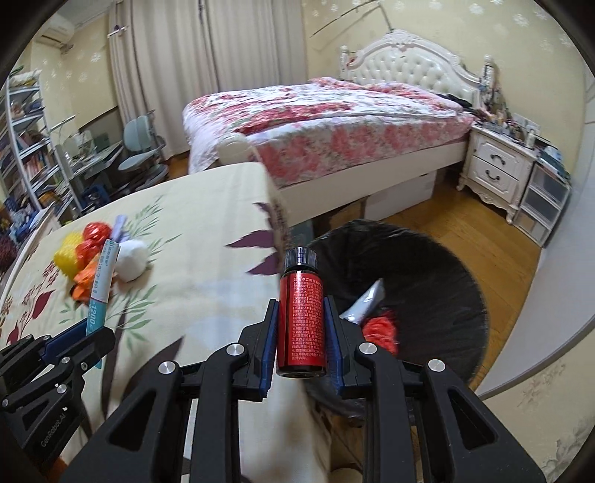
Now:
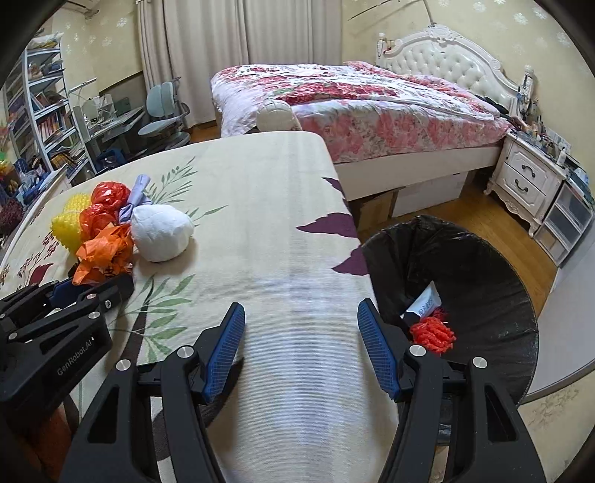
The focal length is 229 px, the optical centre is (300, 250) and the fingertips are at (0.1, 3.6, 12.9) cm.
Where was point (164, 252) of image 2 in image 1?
[133, 273]
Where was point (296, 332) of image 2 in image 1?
[217, 317]
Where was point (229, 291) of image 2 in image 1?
[178, 293]
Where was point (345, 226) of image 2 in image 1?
[263, 239]
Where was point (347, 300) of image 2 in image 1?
[256, 294]
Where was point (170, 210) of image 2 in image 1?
[137, 243]
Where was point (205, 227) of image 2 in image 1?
[165, 252]
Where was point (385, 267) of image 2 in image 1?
[324, 269]
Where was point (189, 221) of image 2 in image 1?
[150, 250]
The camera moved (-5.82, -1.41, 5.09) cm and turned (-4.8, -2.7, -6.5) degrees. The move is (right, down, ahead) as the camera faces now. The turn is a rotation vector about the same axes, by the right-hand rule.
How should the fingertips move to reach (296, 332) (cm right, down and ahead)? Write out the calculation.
Same point in image 1: (217, 317)
Lens distortion: too large to triangulate
Depth: about 11.9 cm
Right of the camera: about -0.2 cm
Down from the camera: about 4.5 cm
From the fingertips = (right, down, depth) - fingertips = (-0.2, 4.5, 11.9) - (0.1, 3.6, 12.9) = (-0.3, 0.9, -1.0) cm
Between the fingers? yes
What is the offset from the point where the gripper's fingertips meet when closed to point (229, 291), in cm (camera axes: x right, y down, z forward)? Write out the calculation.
Same point in image 1: (178, 293)
Lens distortion: too large to triangulate
Depth: about 13.5 cm
Right of the camera: about -4.4 cm
Down from the camera: about 2.6 cm
From the fingertips = (right, down, depth) - fingertips = (-4.4, 2.6, 13.5) - (0.1, 3.6, 12.9) = (-4.5, -1.0, 0.6) cm
Between the fingers? maybe
